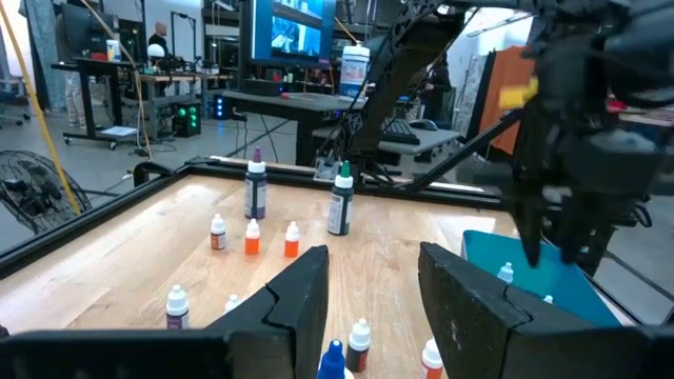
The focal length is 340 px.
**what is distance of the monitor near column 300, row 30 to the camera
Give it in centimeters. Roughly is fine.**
140 cm.

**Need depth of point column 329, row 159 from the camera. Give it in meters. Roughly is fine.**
0.87 m.

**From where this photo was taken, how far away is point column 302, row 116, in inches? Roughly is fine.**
45 in.

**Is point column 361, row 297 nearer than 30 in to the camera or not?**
Yes.

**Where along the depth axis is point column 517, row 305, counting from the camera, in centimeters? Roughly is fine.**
6 cm.

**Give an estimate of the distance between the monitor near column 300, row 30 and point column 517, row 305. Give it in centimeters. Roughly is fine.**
152 cm.

